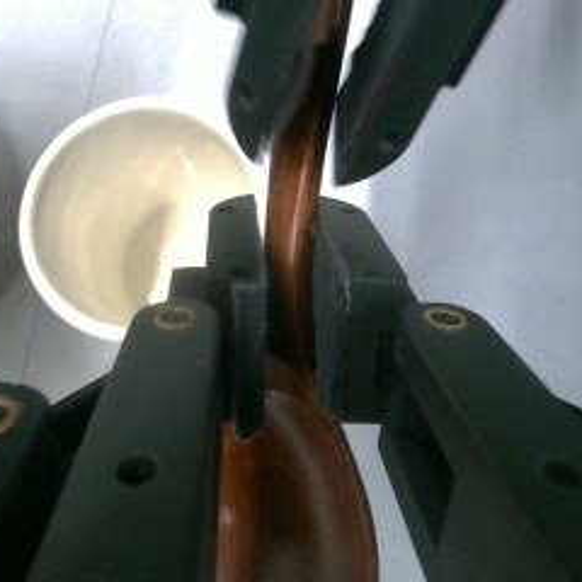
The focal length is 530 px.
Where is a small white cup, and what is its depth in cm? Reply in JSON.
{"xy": [144, 163], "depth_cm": 15.2}
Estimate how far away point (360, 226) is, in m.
0.09
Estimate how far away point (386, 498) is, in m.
0.17
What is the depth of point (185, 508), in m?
0.04
